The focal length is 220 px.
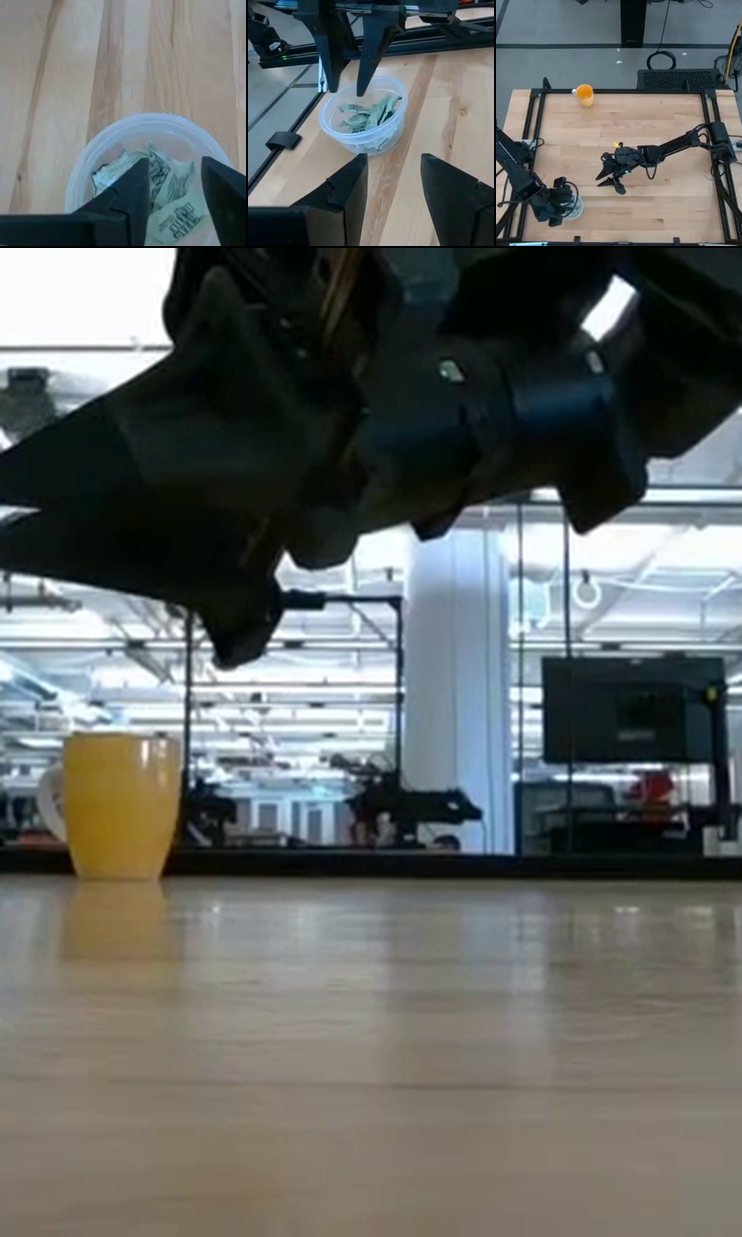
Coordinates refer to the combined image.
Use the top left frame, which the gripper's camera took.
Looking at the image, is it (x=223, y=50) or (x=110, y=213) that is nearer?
(x=110, y=213)

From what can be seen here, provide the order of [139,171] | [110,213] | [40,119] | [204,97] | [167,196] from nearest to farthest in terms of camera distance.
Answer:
[110,213] < [139,171] < [167,196] < [40,119] < [204,97]

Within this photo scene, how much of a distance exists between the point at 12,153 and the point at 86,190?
0.08m

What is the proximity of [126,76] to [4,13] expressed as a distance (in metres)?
0.12

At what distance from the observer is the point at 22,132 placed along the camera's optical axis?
179 mm

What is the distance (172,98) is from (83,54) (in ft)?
0.29

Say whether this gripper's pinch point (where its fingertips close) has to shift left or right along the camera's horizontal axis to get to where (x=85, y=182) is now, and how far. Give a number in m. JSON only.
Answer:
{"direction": "left", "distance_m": 0.046}

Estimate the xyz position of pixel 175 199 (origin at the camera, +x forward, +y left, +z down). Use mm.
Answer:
(147, -36, 52)

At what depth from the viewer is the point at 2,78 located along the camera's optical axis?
18.9 centimetres

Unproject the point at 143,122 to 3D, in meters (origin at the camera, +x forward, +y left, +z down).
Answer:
(0.139, -0.013, 0.000)

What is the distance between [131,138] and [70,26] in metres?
0.13

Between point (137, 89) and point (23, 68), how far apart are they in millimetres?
95

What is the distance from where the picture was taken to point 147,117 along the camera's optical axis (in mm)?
140

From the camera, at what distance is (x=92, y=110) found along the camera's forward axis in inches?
7.45

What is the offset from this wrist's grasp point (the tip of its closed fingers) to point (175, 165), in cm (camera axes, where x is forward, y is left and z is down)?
(4.5, -1.2, 1.0)

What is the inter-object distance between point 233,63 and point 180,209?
0.527 feet

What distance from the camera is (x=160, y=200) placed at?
0.480 ft

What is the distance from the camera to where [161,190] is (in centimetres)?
14.8

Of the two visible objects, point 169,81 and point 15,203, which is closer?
point 15,203

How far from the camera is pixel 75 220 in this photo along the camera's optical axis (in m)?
0.04

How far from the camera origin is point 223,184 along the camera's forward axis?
0.245ft

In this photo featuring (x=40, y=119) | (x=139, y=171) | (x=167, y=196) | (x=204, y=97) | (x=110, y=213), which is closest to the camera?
(x=110, y=213)

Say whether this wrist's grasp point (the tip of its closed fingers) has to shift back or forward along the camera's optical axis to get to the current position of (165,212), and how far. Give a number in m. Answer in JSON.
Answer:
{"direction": "forward", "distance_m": 0.037}

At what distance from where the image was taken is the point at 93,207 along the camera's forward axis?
0.06m

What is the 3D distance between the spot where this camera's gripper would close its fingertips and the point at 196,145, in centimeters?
4.3

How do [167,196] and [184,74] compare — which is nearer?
[167,196]

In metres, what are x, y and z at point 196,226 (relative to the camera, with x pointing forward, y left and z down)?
(0.140, -0.049, 0.069)
